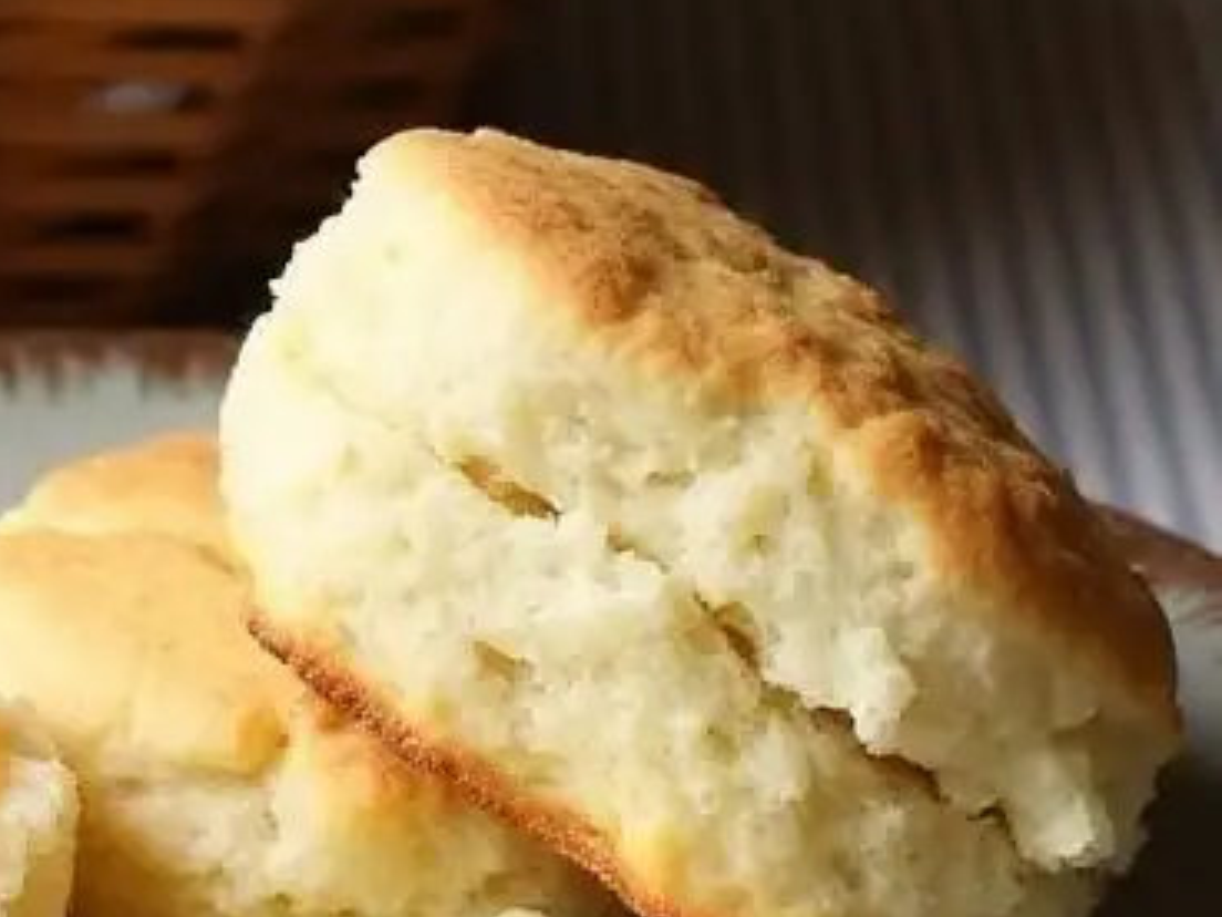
Along whichever side is longest, how long is the biscuit near (695, 573)?

2.7 in.

